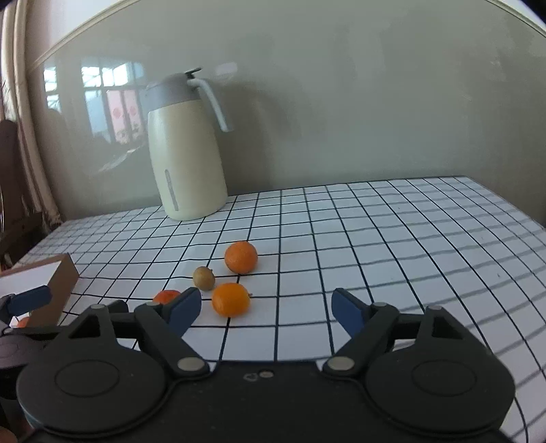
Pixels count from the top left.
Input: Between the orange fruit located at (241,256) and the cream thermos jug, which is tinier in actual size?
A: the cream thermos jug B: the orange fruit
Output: B
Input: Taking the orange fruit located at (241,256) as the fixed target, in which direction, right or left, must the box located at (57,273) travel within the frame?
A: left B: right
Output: B
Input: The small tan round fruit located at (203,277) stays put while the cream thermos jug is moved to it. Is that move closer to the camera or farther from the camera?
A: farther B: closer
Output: B
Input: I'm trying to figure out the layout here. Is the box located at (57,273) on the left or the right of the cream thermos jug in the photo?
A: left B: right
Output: A
